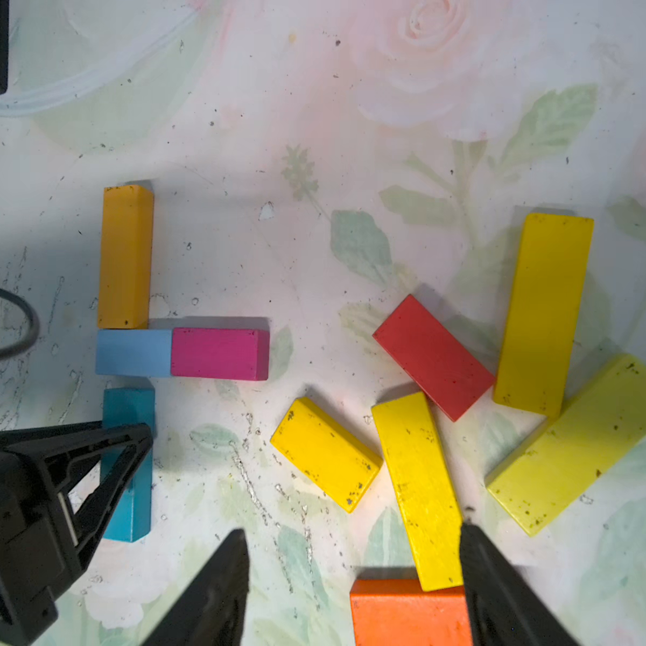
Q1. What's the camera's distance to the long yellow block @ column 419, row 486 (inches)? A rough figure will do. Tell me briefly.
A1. The long yellow block @ column 419, row 486 lies at roughly 7 in from the camera.

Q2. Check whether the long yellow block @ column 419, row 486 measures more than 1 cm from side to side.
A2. Yes

